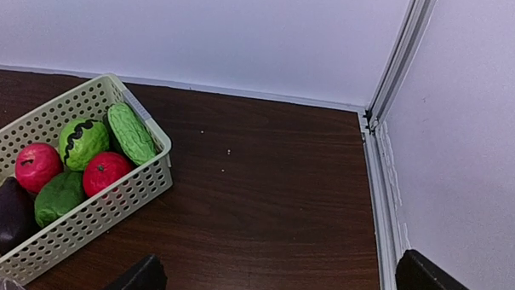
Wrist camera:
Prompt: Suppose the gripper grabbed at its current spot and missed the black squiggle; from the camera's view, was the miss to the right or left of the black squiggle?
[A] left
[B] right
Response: [B]

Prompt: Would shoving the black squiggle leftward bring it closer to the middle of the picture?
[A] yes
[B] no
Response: [B]

